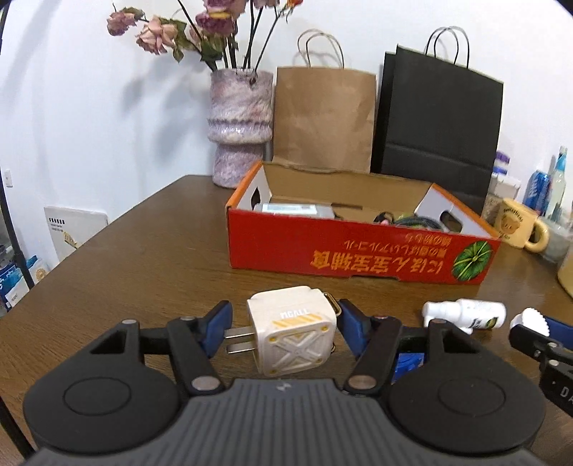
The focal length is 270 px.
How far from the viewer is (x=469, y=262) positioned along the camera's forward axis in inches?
10.53

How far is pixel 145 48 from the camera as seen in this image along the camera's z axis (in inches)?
12.80

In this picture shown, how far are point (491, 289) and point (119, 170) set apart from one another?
35.85 inches

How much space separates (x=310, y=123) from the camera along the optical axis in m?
0.500

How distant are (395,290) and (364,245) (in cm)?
6.5

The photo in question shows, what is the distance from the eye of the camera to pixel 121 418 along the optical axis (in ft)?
0.130

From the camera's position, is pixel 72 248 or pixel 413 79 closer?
pixel 413 79

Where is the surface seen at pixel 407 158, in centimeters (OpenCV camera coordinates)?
(23.1, -15.4, 45.4)

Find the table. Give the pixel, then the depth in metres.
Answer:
[143,251], 0.304 metres

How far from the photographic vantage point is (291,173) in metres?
0.460

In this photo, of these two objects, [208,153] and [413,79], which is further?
[208,153]

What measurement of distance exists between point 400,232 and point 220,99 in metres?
0.395

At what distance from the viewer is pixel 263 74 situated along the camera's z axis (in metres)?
0.433

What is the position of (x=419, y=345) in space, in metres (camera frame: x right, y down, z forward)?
(0.055, 0.043, 0.093)

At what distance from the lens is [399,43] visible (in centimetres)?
43.6

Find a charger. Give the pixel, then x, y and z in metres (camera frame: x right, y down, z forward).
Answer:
(292, 332), at (0.003, 0.044, 0.122)

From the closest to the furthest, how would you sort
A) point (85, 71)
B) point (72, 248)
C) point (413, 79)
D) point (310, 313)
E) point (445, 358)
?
1. point (445, 358)
2. point (310, 313)
3. point (413, 79)
4. point (85, 71)
5. point (72, 248)

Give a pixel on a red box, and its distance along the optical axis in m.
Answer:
(358, 247), 0.265 m

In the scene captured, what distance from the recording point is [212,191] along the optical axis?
51.2 cm

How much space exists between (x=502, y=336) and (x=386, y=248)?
0.171 m
